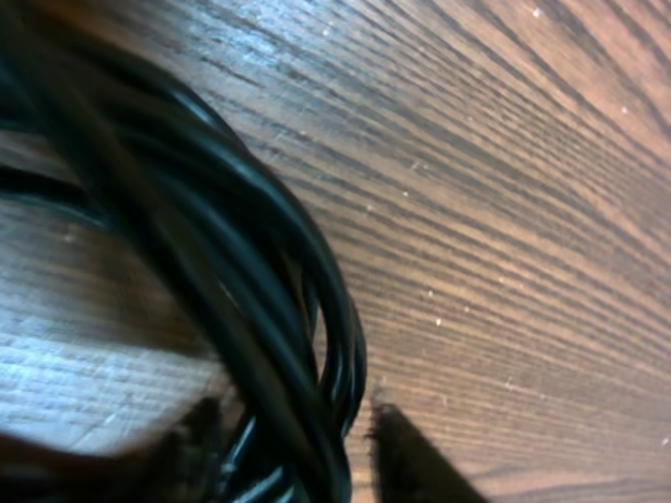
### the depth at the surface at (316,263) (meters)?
The surface at (316,263) lies at roughly 0.099 m from the camera.

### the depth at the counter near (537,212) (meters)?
The counter near (537,212) lies at roughly 0.130 m from the camera.

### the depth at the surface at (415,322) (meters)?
The surface at (415,322) lies at roughly 0.128 m from the camera.

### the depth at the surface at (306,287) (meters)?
The surface at (306,287) lies at roughly 0.103 m from the camera.

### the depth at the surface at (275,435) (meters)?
The surface at (275,435) lies at roughly 0.102 m from the camera.

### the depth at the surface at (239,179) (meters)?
The surface at (239,179) lies at roughly 0.086 m from the camera.

